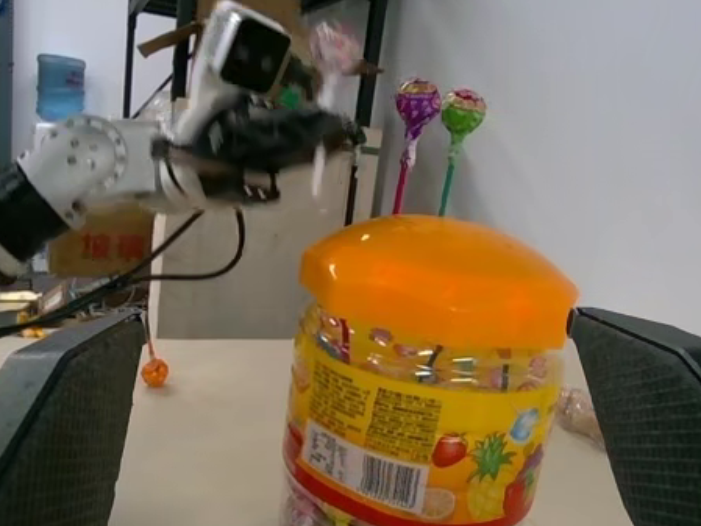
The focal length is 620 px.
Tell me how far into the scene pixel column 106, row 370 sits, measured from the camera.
Around 8.3 cm

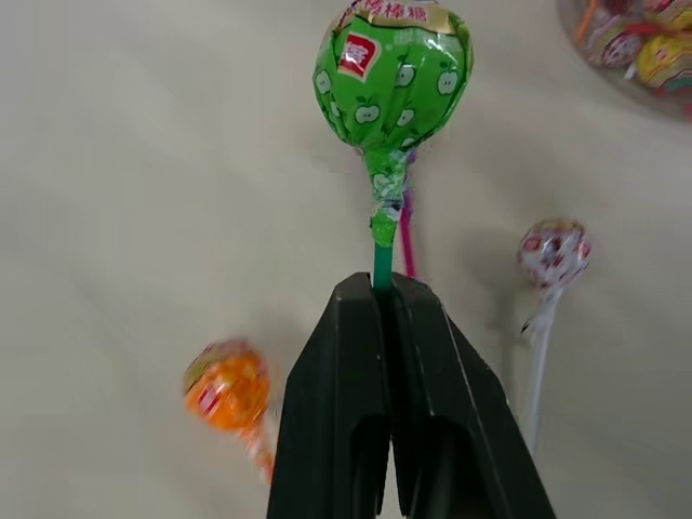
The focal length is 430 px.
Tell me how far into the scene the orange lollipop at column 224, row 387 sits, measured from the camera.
Around 13.0 cm

